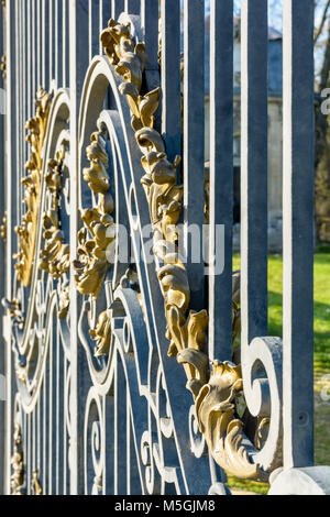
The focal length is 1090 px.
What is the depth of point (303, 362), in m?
1.71
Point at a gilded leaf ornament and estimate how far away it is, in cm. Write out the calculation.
Location: (177, 277)
Edge pixels: (111, 20), (237, 475)
Apparent span = sqrt((237 - 111)**2 + (475 - 20)**2) = 472 px
Physical span ~ 90.0 cm
Distance = focal length * physical span / apparent span = 1090 * 90.0 / 472 = 207.8 cm
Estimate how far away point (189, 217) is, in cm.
209.5
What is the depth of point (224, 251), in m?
1.99
